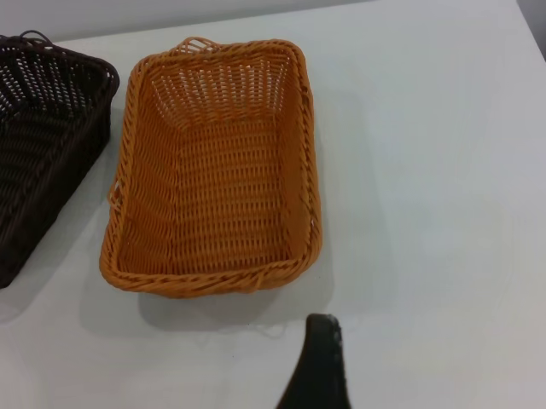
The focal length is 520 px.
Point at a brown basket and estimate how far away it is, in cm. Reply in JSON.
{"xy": [213, 170], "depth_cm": 60.1}
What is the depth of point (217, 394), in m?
0.47
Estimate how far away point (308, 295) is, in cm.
50.6
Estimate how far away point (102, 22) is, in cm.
78.6
